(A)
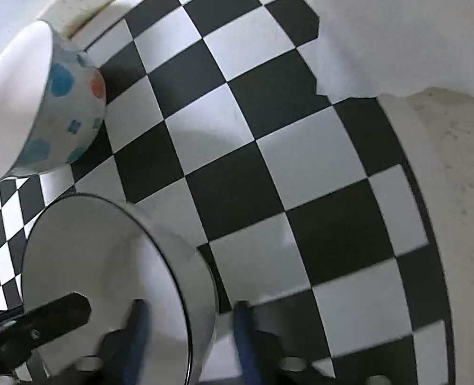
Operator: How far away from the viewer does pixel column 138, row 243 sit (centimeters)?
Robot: 15.9 cm
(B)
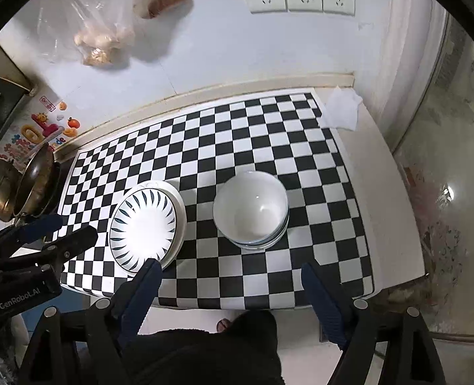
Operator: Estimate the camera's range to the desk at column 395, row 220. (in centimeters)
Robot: 32.2 cm
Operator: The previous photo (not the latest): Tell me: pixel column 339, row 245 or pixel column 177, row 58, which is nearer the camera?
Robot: pixel column 339, row 245
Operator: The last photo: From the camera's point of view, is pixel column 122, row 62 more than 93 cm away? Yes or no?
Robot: no
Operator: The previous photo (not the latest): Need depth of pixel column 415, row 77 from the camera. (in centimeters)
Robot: 11.7 cm
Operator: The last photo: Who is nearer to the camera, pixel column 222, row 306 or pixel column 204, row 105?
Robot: pixel column 222, row 306
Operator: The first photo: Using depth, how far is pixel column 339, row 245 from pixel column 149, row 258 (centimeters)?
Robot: 10.3 cm
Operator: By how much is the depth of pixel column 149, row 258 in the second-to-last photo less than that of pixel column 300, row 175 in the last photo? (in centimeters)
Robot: 24.9 cm
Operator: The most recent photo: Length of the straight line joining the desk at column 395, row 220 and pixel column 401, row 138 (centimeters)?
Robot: 28.3 cm
